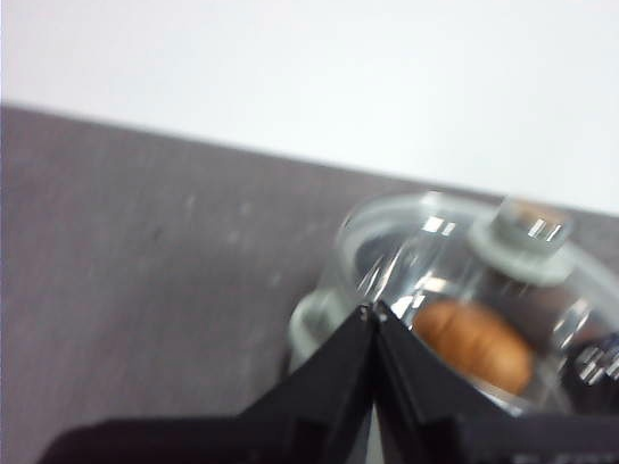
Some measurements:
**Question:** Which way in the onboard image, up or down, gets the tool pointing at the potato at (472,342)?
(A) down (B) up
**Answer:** A

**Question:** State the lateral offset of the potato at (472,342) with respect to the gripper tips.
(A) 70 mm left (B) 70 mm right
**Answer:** B

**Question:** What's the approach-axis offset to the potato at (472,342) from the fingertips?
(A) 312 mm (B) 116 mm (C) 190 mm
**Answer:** C

